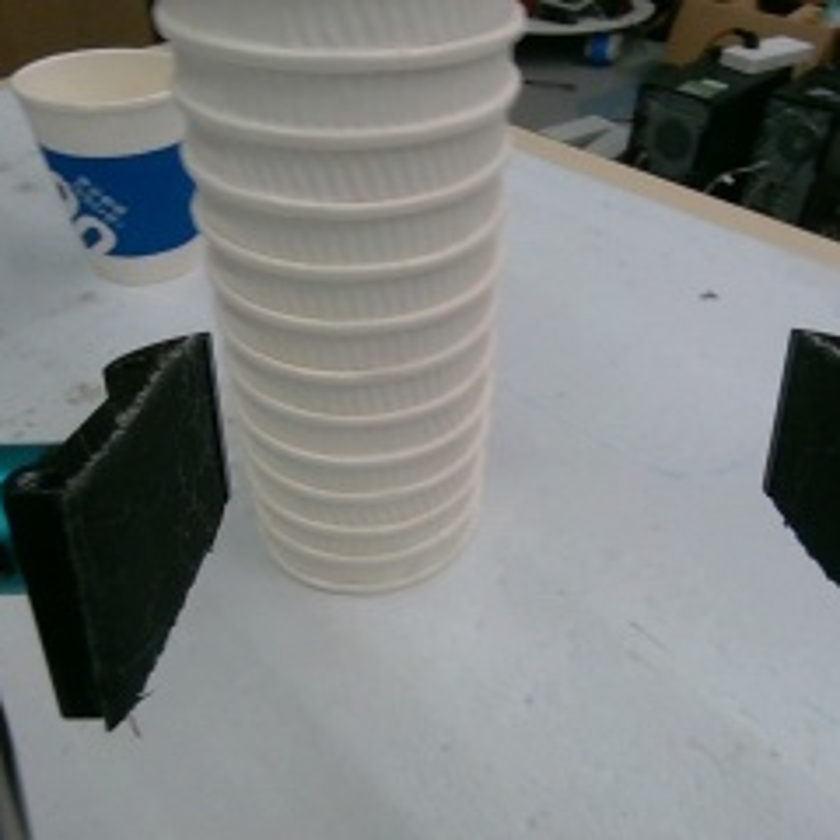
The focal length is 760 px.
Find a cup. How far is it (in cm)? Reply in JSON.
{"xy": [99, 78], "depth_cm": 37.2}
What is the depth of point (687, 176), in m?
1.61
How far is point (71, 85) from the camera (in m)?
0.37
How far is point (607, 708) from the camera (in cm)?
21.7
